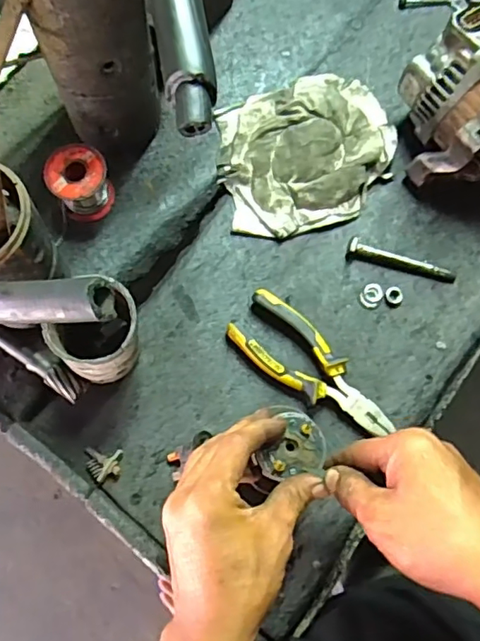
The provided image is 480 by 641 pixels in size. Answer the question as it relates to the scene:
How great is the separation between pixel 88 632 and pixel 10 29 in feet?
3.853

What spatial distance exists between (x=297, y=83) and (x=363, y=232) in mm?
166

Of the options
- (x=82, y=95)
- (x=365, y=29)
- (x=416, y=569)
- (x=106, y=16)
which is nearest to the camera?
(x=416, y=569)

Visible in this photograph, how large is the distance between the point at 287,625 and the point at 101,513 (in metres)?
0.174

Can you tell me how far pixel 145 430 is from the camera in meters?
0.488

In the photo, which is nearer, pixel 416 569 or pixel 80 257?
pixel 416 569

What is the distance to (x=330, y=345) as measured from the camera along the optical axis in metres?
0.523

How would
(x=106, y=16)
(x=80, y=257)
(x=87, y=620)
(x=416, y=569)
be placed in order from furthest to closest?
(x=87, y=620)
(x=80, y=257)
(x=106, y=16)
(x=416, y=569)

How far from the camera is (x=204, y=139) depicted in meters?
0.551

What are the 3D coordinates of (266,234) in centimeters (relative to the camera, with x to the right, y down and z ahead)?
(2.4, -8.2, 53.5)

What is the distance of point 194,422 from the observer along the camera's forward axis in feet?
1.632

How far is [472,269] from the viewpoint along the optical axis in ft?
1.778

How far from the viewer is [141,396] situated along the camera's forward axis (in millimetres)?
494

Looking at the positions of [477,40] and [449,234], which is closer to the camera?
[477,40]

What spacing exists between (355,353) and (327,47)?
0.323m

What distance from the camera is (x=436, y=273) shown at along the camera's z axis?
53.5cm

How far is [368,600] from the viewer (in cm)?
46.2

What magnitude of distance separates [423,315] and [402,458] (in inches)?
8.43

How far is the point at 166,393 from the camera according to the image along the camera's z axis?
1.636ft

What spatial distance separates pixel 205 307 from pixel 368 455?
21.0cm

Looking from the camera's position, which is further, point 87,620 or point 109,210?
point 87,620

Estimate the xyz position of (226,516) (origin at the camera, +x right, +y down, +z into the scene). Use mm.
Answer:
(-9, 121, 349)

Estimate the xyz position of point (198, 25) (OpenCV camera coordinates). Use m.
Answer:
(-0.024, -0.165, 0.305)
